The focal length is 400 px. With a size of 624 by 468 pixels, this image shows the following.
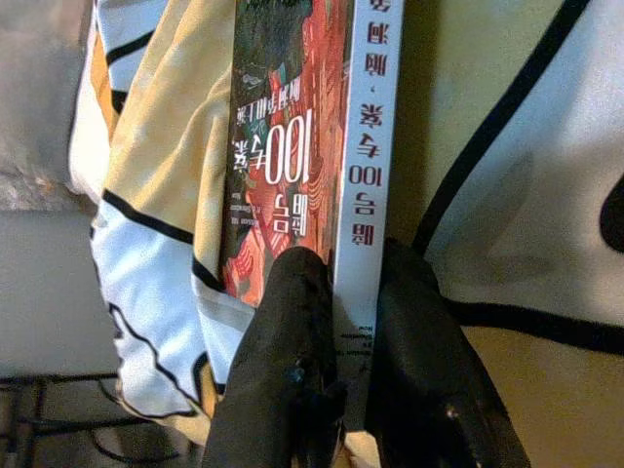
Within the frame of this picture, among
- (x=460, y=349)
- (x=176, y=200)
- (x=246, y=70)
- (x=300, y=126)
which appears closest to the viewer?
(x=460, y=349)

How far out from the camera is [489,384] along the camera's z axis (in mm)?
61

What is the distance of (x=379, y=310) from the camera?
7.1 centimetres

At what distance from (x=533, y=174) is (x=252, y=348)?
0.241ft

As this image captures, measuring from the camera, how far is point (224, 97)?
19.4 centimetres

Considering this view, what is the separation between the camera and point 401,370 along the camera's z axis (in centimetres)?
6.2

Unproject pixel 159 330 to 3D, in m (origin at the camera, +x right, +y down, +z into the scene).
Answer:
(-0.085, 0.055, 0.223)

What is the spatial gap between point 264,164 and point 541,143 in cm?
9.4

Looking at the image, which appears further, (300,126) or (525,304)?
(300,126)

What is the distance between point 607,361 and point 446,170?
0.184 ft

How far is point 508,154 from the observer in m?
0.094

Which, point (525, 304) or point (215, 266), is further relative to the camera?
point (215, 266)

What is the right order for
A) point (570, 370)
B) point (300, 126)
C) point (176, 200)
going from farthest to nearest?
point (176, 200) → point (300, 126) → point (570, 370)

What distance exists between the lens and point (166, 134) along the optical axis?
0.207 metres

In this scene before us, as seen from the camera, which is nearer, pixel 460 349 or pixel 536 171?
pixel 460 349

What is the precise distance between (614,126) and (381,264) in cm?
5.5

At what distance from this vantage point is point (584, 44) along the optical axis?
0.081m

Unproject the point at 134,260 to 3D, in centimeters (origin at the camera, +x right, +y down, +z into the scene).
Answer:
(-9.9, 1.6, 22.2)

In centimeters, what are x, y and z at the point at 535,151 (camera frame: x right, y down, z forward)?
(5.1, -1.8, 9.0)

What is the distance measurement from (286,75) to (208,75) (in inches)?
3.26

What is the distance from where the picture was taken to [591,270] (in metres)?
0.083

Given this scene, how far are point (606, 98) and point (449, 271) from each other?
52 mm

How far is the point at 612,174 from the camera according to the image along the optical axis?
0.259 feet
